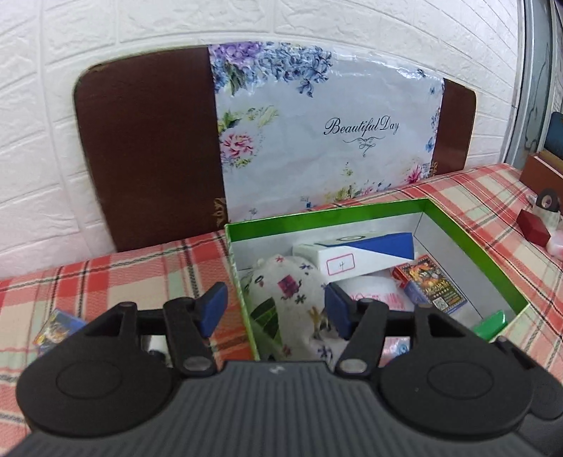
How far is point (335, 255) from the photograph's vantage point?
0.23 metres

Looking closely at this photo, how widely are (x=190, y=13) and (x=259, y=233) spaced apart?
0.891 ft

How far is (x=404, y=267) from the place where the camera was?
28.7 centimetres

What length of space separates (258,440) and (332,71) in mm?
381

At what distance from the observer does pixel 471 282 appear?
25.8 cm

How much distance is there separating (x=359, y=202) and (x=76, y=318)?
454 millimetres

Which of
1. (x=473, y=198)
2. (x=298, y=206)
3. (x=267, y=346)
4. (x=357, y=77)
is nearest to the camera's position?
(x=267, y=346)

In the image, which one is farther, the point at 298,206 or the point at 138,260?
the point at 298,206

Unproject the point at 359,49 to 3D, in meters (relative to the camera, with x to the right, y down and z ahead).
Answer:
(0.123, -0.277, 0.328)

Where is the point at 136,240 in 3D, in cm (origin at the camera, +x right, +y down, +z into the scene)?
(-19.9, 1.7, 32.4)

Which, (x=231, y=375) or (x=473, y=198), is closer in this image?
(x=231, y=375)

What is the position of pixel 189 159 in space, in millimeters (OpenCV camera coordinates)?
(-111, -83, 297)

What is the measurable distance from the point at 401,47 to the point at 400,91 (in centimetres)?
9.1

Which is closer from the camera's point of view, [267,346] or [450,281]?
[267,346]

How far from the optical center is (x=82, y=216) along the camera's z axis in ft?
0.93

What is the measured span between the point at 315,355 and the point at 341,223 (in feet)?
0.56

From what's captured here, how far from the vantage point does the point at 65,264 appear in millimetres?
298

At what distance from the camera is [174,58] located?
0.23 meters

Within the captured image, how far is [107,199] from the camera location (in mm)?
278

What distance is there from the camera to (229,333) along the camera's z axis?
23.2cm

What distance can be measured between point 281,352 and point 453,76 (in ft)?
2.18

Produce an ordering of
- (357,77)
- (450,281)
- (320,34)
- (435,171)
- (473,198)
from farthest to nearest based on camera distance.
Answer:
(435,171) → (473,198) → (357,77) → (320,34) → (450,281)

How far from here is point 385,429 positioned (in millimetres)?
38
